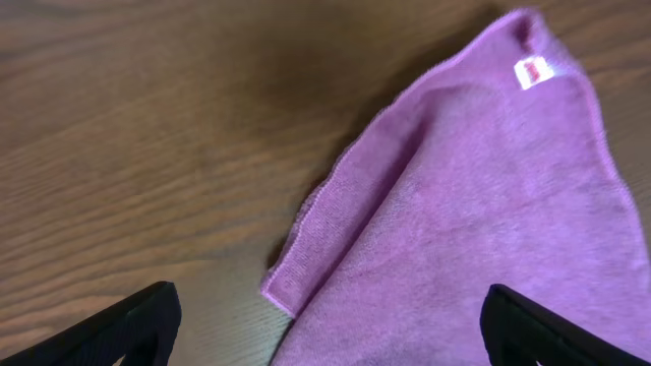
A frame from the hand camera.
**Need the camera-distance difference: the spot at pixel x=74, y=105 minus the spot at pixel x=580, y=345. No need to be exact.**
About 195 millimetres.

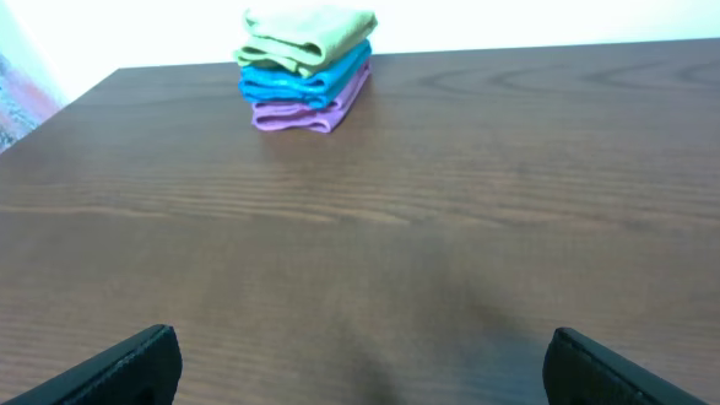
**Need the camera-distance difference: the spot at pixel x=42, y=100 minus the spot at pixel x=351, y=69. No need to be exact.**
About 305 millimetres.

